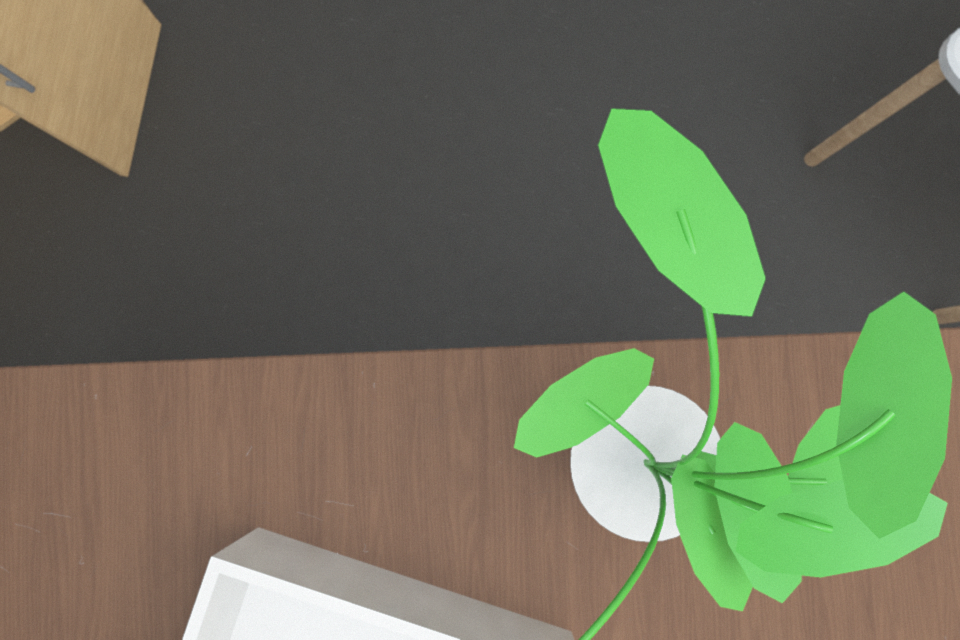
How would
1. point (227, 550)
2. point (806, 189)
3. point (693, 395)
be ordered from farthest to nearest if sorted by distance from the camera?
point (806, 189) > point (693, 395) > point (227, 550)

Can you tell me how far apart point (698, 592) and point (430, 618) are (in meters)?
0.255

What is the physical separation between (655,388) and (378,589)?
0.280 m

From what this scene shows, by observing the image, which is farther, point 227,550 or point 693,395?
point 693,395

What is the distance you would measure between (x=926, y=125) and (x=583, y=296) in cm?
74.3

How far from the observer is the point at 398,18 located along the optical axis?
4.866 feet

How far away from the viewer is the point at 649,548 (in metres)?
0.415

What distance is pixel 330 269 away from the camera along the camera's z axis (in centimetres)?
144.0

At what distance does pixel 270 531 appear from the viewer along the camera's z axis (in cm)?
69.2

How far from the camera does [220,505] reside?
0.695 meters

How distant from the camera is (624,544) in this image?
0.690 meters

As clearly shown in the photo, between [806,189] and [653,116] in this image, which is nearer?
[653,116]

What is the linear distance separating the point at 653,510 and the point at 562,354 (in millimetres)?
175

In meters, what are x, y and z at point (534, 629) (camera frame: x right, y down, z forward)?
(0.047, 0.267, 0.653)

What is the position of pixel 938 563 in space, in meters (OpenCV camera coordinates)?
(0.417, 0.221, 0.687)

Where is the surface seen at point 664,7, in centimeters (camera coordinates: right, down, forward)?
(36.2, -61.2, 148.3)

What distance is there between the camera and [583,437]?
46.7 centimetres

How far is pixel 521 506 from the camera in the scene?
2.275 ft

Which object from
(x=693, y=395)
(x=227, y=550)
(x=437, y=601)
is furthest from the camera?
(x=693, y=395)

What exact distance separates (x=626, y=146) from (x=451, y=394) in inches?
16.09

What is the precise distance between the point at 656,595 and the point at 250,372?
1.394 ft

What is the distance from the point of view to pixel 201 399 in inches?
27.69

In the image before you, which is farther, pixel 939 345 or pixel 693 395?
pixel 693 395
